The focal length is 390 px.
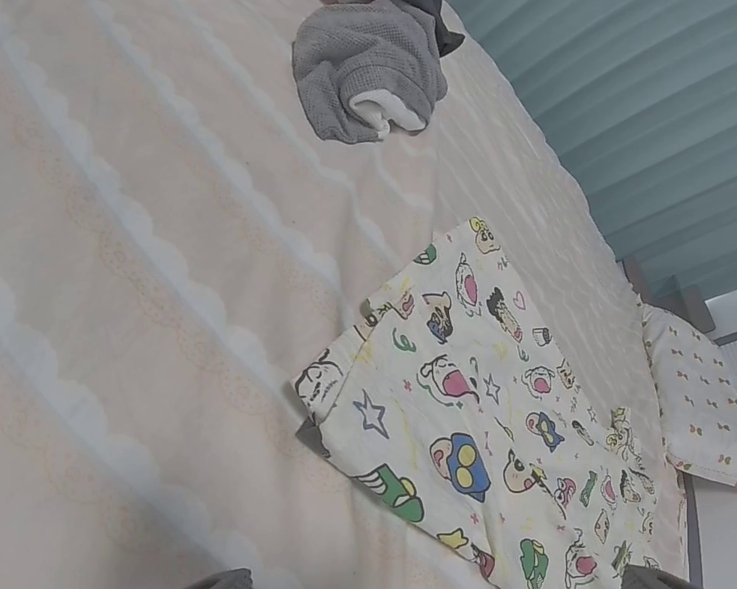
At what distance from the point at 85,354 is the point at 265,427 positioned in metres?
0.086

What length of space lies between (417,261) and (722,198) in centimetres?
168.6

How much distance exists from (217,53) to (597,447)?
22.44 inches

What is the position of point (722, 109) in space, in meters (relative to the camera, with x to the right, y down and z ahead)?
(1.237, -0.777, 1.048)

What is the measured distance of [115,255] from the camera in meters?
0.173

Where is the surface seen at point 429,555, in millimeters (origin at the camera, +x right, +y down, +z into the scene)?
(33, 155, 197)

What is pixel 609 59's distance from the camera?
117.2 cm

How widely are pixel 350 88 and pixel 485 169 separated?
0.315 metres

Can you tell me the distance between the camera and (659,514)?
584mm

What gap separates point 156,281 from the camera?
181 millimetres

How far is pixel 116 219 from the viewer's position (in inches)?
7.12

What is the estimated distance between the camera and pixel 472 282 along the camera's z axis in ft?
1.206

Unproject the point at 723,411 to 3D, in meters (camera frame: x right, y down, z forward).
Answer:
(1.007, 0.286, 0.792)

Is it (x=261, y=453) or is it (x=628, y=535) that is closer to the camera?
(x=261, y=453)

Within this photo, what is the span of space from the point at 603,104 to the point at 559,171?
0.495 meters

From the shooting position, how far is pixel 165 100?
235 millimetres

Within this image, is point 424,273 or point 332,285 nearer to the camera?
point 332,285

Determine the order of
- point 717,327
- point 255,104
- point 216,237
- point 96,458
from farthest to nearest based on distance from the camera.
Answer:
point 717,327, point 255,104, point 216,237, point 96,458

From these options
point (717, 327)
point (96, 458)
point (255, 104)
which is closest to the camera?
point (96, 458)

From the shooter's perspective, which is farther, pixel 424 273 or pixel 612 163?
pixel 612 163

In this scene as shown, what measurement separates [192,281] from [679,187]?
5.784 feet

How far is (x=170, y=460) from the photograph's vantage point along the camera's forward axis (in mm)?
146

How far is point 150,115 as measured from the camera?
222mm
